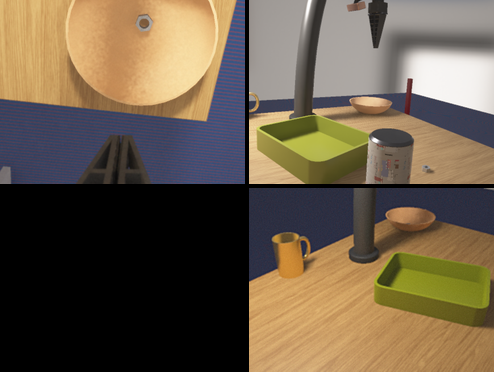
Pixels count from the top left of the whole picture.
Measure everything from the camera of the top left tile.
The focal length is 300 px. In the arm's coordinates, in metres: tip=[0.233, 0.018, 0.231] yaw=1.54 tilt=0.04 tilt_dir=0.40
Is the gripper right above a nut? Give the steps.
Nut: at (141, 27)
Going straight down, the gripper lands at: (132, 26)
Gap right in the image ≈ 0.013 m
Gap up in the image ≈ 0.000 m
Image right, in the arm's axes = (cos(yaw), sin(yaw)) = (cos(1.54), sin(1.54)) = (0.031, 1.000)
Image up, in the arm's axes = (-sin(yaw), cos(yaw)) = (-1.000, 0.031)
Move = gap right * image right + gap up * image up = 0.013 * (0.031, 1.000) + 0.000 * (-1.000, 0.031) = (0.000, 0.013) m
Goal = tip + move = (0.233, 0.018) + (0.000, 0.013) = (0.233, 0.031) m
Length of the move = sqrt(0.000^2 + 0.013^2) = 0.013 m
Lined up (within 0.02 m)? 0.013 < 0.02, so yes
